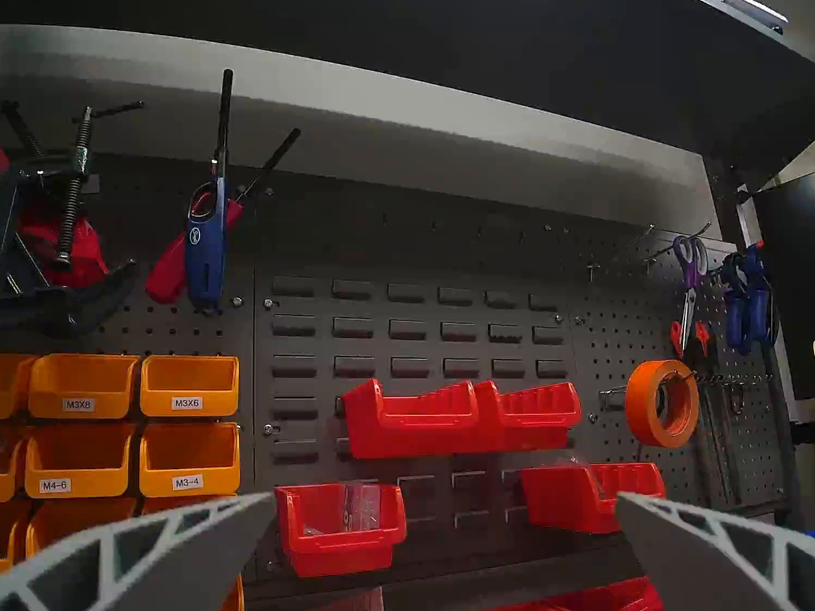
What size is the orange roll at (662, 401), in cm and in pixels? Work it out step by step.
Physical size ≈ 11.5 cm
Edges: (662, 360), (662, 447)
Size in the image = 447 − 360 = 87 px
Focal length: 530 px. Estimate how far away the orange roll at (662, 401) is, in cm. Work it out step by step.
Distance from the camera = focal length × physical size / size in the image = 530 × 11.5 / 87 = 70.1 cm
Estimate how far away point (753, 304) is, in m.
0.849
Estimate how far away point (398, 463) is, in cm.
65.0
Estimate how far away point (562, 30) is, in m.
0.680
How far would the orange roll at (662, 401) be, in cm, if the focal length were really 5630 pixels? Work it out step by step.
Distance from the camera = focal length × physical size / size in the image = 5630 × 11.5 / 87 = 744.2 cm
